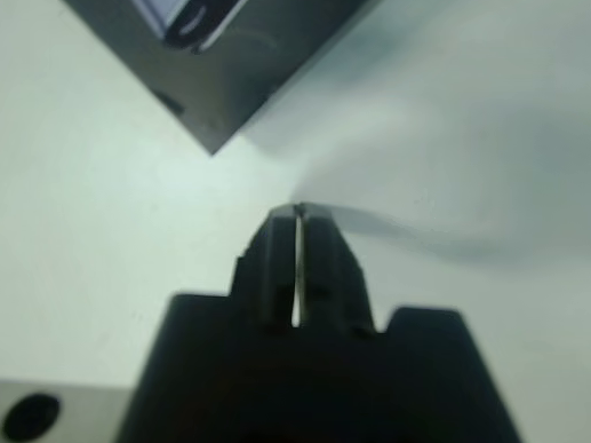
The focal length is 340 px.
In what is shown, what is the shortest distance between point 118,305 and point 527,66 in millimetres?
176

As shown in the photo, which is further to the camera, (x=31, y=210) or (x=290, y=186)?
(x=31, y=210)

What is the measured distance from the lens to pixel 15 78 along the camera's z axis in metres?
0.11

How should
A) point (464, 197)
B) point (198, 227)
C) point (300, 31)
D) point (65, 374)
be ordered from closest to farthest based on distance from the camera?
point (300, 31)
point (464, 197)
point (198, 227)
point (65, 374)

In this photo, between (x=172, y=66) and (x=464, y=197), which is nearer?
(x=172, y=66)

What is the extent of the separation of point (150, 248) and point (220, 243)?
0.104ft

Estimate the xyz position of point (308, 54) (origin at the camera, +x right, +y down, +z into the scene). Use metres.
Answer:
(0.003, -0.036, 0.074)

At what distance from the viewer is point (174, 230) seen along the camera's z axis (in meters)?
0.13

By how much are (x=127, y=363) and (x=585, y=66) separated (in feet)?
0.73

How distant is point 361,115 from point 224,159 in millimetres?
45

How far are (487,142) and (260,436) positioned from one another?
9.2 cm

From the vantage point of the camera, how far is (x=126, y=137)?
114 mm

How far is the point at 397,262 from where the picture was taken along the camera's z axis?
0.12m

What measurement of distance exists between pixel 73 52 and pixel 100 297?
0.343ft

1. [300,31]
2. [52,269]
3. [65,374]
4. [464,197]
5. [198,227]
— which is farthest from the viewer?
[65,374]

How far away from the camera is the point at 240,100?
8.1 centimetres

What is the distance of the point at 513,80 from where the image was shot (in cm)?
8.6

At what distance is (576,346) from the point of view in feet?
0.39

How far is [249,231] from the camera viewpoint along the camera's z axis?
0.12 metres

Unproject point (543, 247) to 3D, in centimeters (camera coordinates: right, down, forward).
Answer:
(7.6, 0.8, 10.4)

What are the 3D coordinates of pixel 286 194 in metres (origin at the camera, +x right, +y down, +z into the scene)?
(-0.003, -0.009, 0.112)

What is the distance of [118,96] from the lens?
4.25 inches

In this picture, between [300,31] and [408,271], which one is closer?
[300,31]
